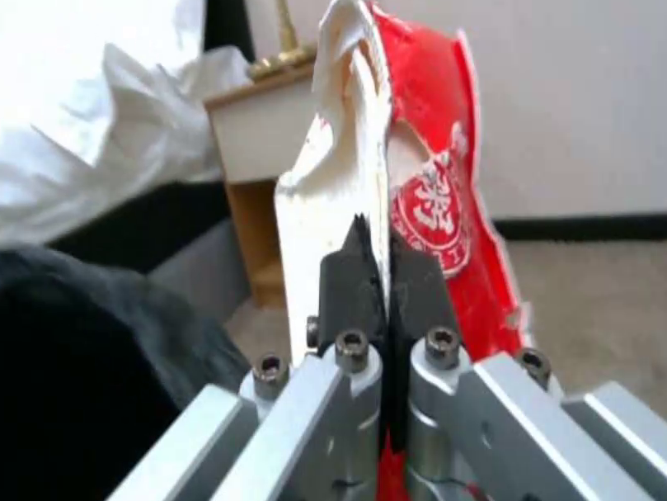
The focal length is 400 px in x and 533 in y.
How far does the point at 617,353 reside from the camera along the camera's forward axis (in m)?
0.65

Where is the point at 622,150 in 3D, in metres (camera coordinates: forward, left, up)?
(0.836, -0.609, 0.158)

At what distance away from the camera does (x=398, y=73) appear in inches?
6.08

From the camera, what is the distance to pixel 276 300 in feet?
3.62

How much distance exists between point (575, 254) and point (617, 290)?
0.14 m

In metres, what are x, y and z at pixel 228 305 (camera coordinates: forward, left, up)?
(1.135, 0.295, -0.116)

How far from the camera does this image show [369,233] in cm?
12.5

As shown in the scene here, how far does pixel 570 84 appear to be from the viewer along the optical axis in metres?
0.85

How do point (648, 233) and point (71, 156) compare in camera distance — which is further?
point (648, 233)

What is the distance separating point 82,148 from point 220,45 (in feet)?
2.04

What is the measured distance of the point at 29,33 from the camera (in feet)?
4.76

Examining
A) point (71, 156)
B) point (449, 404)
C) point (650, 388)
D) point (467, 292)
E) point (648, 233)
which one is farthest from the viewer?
point (648, 233)

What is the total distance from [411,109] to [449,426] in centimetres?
9.6

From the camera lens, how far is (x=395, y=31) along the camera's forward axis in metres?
0.16

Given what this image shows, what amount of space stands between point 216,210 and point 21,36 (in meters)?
1.03

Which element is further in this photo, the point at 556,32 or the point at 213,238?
the point at 213,238

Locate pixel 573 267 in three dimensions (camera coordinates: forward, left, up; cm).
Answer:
(86.6, -52.2, -2.8)

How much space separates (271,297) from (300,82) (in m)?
0.48

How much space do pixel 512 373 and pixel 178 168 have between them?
0.99 m

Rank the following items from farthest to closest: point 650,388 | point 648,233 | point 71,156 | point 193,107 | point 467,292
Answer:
1. point 193,107
2. point 648,233
3. point 71,156
4. point 650,388
5. point 467,292

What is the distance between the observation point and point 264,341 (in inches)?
39.00

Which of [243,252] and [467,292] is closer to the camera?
[467,292]

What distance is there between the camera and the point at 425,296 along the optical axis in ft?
0.35
